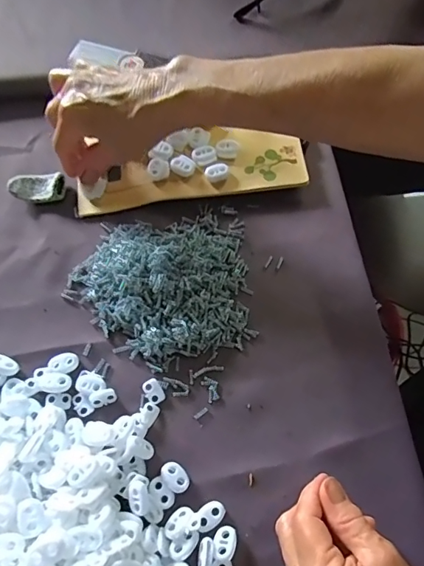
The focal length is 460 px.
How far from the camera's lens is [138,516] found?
0.994 ft

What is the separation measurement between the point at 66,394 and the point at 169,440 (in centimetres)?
8.7

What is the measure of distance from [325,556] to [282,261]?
0.232 m

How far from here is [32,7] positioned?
55.5 cm

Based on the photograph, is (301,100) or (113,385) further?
(113,385)

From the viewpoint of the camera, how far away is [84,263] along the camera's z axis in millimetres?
409

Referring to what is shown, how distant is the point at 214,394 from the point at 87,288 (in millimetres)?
140

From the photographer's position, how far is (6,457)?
31.7 cm

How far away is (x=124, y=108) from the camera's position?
364 mm

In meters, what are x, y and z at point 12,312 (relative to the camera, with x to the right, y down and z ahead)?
(-0.159, 0.026, 0.398)

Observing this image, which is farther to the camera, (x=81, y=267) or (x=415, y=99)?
(x=81, y=267)

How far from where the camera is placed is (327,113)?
31.0 cm

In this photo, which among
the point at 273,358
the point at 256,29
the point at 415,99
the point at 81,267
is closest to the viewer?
the point at 415,99

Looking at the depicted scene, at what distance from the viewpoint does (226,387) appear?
34.8 cm

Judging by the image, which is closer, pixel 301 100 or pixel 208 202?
pixel 301 100

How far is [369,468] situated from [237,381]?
0.117 m

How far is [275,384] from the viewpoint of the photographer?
1.124 feet

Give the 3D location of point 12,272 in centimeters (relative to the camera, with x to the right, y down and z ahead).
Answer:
(-16.5, -0.6, 41.4)

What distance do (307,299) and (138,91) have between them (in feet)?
0.665

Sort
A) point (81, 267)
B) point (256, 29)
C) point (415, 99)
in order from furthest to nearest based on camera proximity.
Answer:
point (256, 29), point (81, 267), point (415, 99)

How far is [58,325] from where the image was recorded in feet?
1.273

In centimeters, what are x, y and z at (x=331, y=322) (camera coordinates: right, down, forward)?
(9.7, 3.3, 35.8)

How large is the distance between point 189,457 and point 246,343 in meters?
0.097
